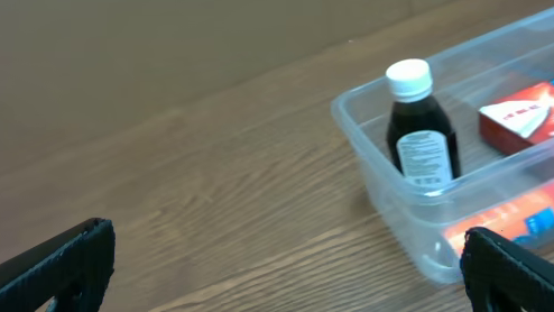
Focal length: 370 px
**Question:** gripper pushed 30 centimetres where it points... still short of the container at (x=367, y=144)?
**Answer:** No.

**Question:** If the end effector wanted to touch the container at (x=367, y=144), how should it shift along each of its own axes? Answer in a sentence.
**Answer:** It's 5.2 centimetres right, 5.0 centimetres down and 13.1 centimetres forward in the gripper's frame.

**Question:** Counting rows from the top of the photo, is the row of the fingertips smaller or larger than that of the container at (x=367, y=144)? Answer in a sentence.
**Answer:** The row number is larger for the fingertips.

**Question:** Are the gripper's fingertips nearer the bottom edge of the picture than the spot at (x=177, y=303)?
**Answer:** No.

